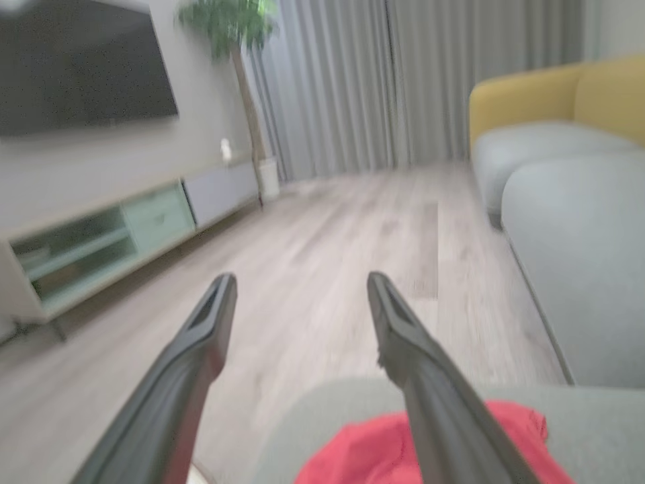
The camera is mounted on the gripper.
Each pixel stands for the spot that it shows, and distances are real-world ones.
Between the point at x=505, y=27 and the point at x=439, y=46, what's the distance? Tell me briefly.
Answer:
About 0.53m.
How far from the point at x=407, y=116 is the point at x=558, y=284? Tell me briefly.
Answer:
Roughly 2.99m.
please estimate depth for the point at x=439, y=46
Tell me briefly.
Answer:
Somewhere near 3.09m.
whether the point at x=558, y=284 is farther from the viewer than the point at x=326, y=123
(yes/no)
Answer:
No
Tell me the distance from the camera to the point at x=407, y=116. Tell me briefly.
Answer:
Close to 3.39m.
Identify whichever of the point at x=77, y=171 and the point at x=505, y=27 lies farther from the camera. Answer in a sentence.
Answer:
I think the point at x=505, y=27.
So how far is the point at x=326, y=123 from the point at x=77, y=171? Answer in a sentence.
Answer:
I get 2.51m.
